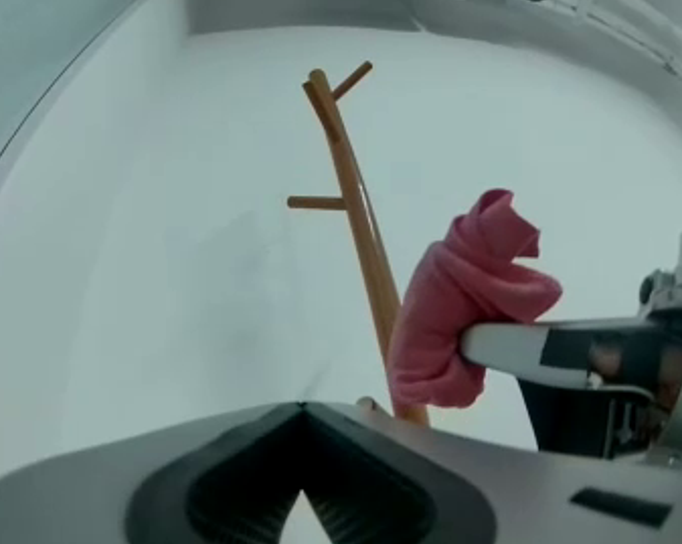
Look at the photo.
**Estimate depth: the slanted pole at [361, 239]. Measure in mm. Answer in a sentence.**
The range from the camera to the slanted pole at [361, 239] is 340 millimetres.

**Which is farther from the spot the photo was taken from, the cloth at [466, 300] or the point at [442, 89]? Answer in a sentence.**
Comparing the cloth at [466, 300] with the point at [442, 89], the object at greater depth is the point at [442, 89].

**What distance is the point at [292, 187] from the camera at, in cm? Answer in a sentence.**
The estimated depth of the point at [292, 187] from the camera is 65.6 centimetres.

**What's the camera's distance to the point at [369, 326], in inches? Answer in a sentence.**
Along the camera's viewing axis, the point at [369, 326] is 21.2 inches out.

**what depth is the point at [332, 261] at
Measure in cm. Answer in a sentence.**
The z-distance from the camera to the point at [332, 261] is 58.6 centimetres.

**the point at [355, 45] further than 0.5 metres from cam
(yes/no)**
yes

